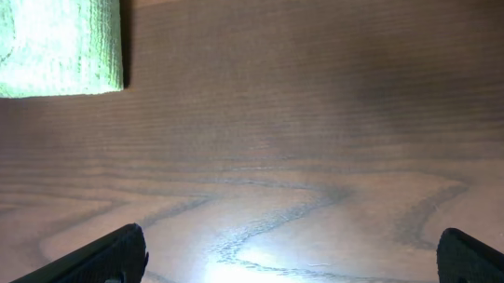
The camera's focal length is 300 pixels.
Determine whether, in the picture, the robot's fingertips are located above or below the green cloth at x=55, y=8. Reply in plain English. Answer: The robot's fingertips appear below the green cloth at x=55, y=8 in the picture.
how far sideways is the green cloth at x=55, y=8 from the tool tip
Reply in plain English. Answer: Taken left-right from the claw, the green cloth is located 19.4 cm left.
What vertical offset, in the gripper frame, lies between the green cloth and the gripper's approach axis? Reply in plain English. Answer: The tool-frame vertical offset from the gripper line to the green cloth comes out to 6.7 cm up.
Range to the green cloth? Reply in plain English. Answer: The green cloth appears at a camera distance of 24.8 cm.
